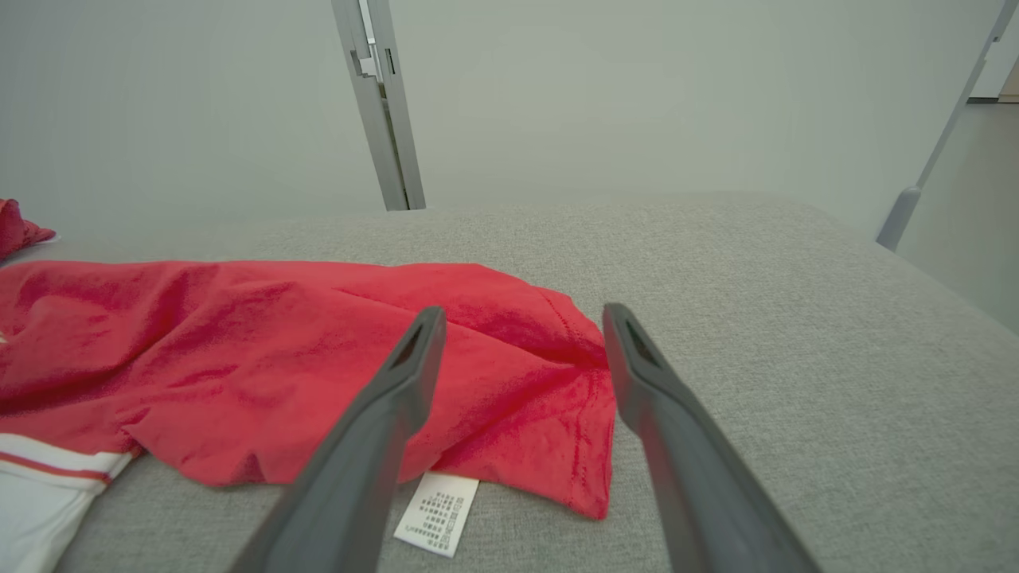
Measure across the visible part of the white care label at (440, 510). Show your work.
Actual span ≈ 2.6 cm
Edges: (410, 500), (466, 520)
Apparent span = √((466 - 410)² + (520 - 500)²) = 59 px
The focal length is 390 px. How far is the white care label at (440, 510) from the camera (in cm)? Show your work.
Distance from the camera = focal length · actual span / apparent span = 390 · 2.6 / 59 = 17.2 cm
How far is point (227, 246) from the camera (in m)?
0.368
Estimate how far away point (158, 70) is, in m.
0.591
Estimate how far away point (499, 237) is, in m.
0.353
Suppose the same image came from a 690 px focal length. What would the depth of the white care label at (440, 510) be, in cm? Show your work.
Distance from the camera = focal length · actual span / apparent span = 690 · 2.6 / 59 = 30.4 cm
